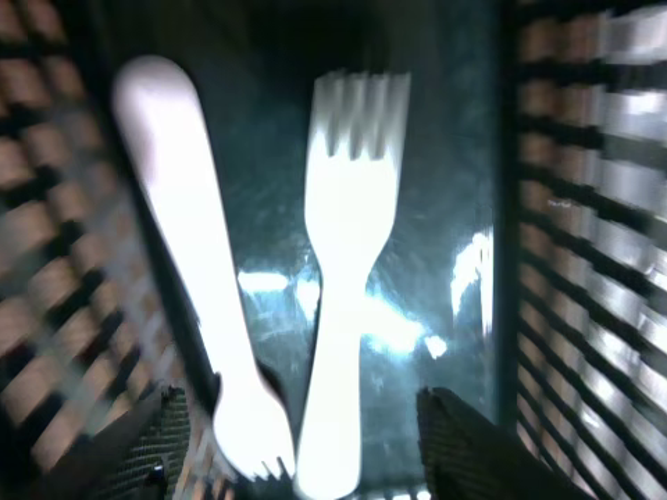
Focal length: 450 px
### how far away is pixel x=450, y=290 from the camera in this shot
In centimeters, please.
15.4cm.

### how far away is pixel x=257, y=331 from the camera in this shot
In centimeters, please.
15.0cm.

### how far away is pixel x=250, y=43 from the camera in this shot
In centimeters, please.
11.5cm.

### how far away is pixel x=413, y=214 from the camera in this shot
In centimeters, please.
14.2cm.

### how far away is pixel x=361, y=186 from the camera in this shot
In centimeters, please.
13.0cm.

